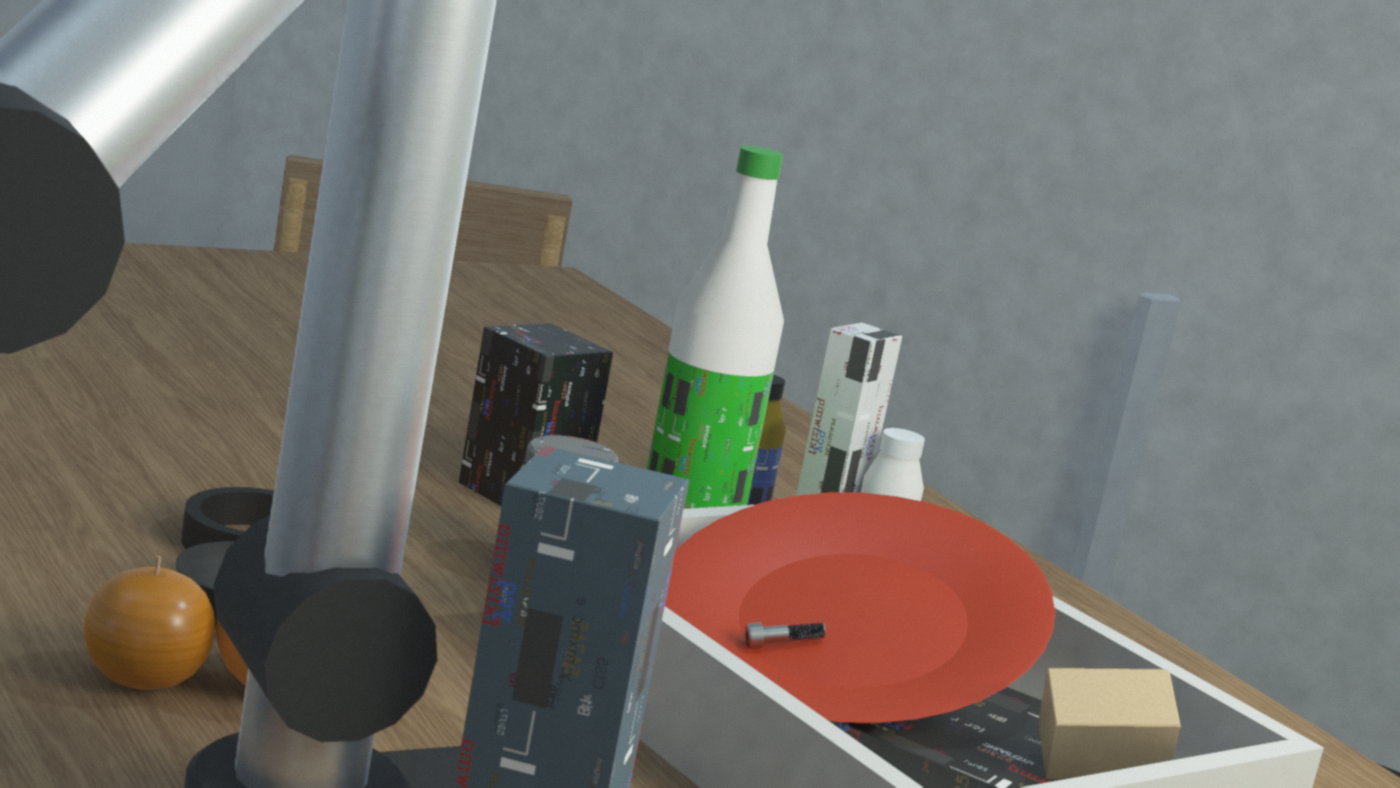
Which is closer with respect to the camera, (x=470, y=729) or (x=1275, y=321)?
(x=470, y=729)

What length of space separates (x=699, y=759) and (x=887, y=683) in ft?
0.43

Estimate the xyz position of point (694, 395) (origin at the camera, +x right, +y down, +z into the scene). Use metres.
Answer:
(-0.004, 0.001, 1.490)

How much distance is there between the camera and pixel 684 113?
456.4 centimetres

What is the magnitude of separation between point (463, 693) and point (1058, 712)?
34.6 centimetres

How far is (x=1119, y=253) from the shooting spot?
406.6 centimetres

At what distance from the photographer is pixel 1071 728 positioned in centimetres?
117.5

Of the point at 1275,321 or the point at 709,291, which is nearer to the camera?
the point at 709,291

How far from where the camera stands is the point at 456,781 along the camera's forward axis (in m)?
1.00

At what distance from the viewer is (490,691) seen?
0.99m

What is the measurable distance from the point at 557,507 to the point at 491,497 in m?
0.64

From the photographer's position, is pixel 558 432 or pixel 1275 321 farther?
pixel 1275 321

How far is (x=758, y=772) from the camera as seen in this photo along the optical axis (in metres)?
1.16

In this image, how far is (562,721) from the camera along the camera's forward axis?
985 millimetres

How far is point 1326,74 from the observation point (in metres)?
3.81

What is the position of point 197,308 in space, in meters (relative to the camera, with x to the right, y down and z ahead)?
(-0.457, -0.078, 1.950)

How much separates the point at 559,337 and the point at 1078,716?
0.57m
